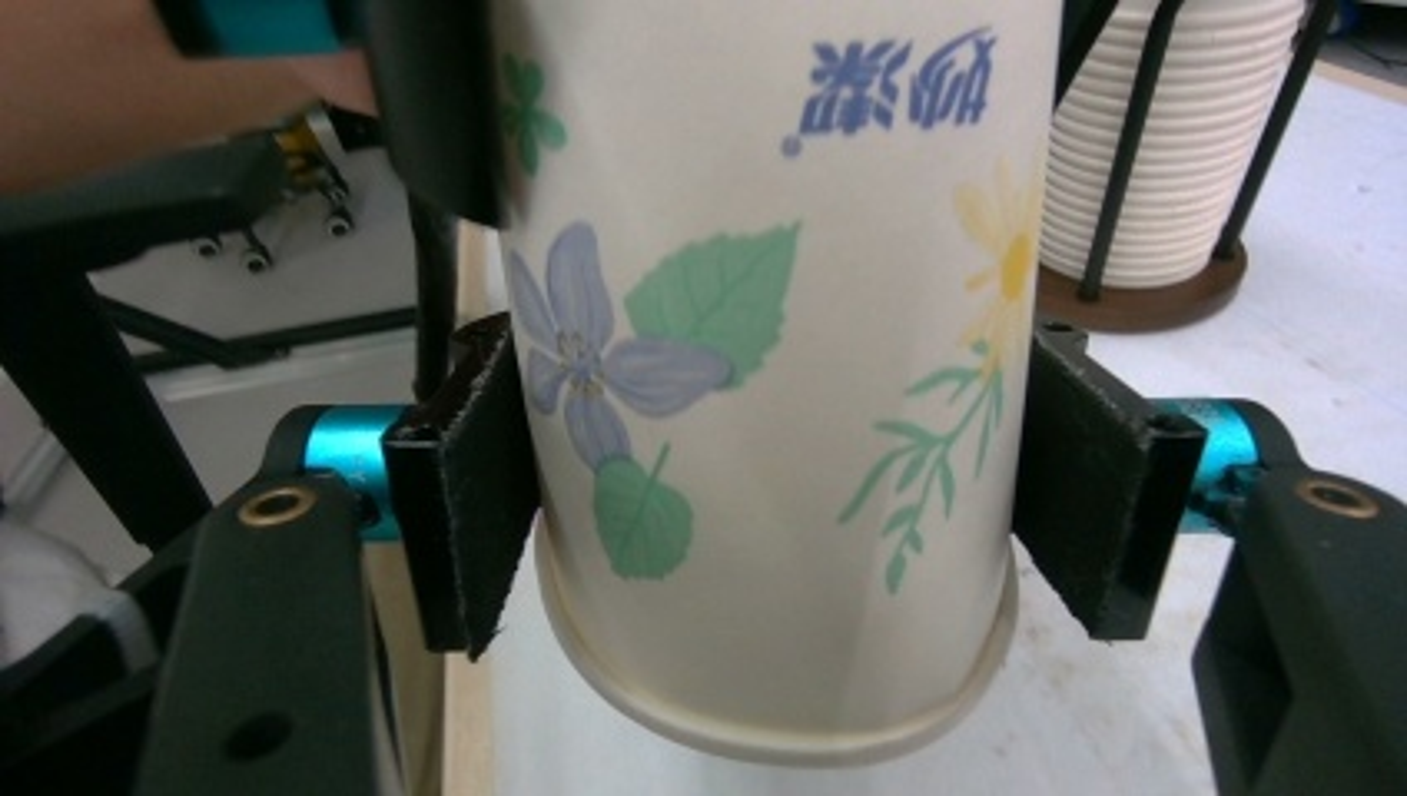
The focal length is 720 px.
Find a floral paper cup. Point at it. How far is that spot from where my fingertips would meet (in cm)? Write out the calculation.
Where the fingertips would meet: pixel (759, 452), depth ≈ 11.2 cm
Floral paper cup: pixel (778, 157), depth ≈ 6.1 cm
Ahead = object depth − fingertip depth = 6.1 − 11.2 = -5.1 cm
Right of the fingertips ≈ -0.2 cm
Down from the fingertips ≈ -2.9 cm
Straight-line distance = √(ahead² + right² + down²) = √((-5.1)² + (-0.2)² + (-2.9)²) = 5.9 cm
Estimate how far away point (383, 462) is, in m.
0.084
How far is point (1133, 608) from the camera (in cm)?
8.5
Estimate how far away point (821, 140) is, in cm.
6.0
